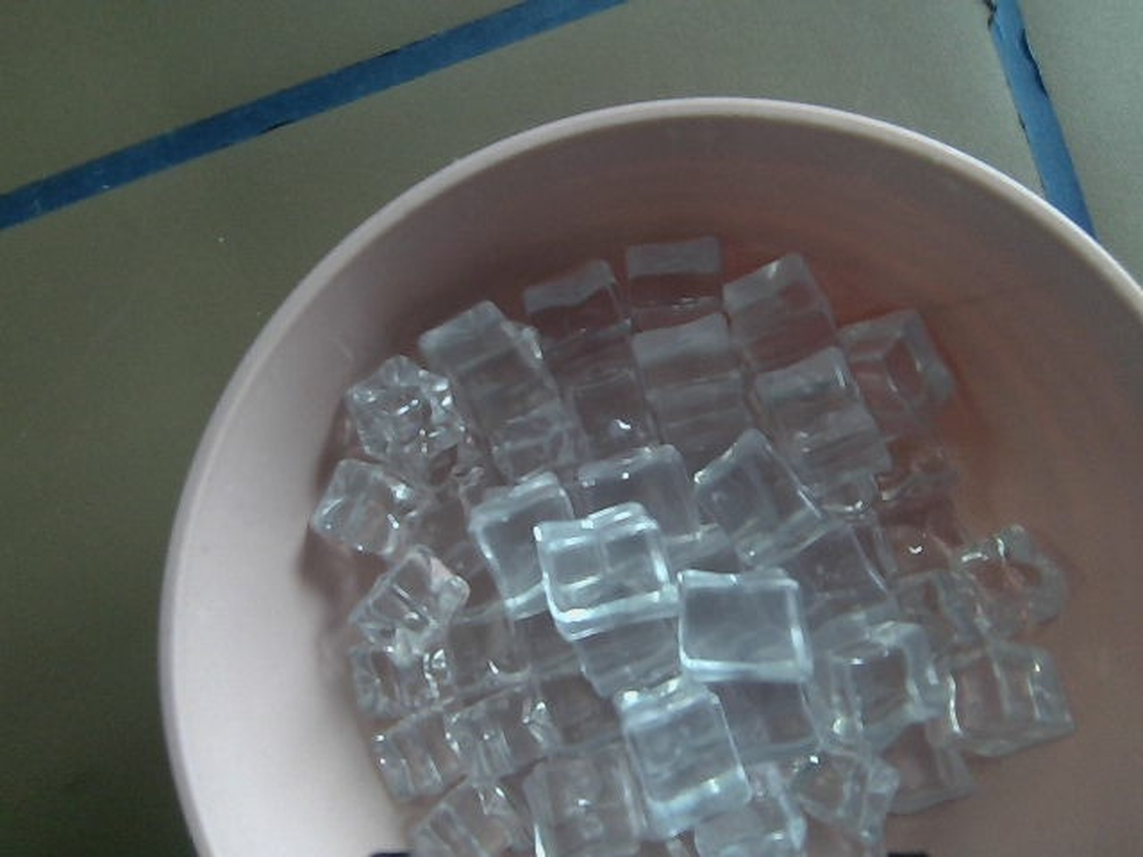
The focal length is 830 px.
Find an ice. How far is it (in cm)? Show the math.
Location: (740, 620)
Edge pixels: (681, 625), (802, 625)
Size in pixels = 802 - 681 = 121 px
Actual size ~ 2.7 cm
Depth = focal length * actual size / size in pixels = 830 * 2.7 / 121 = 18.5 cm
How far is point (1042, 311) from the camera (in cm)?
16.2
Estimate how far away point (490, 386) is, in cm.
19.3
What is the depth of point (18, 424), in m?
0.251
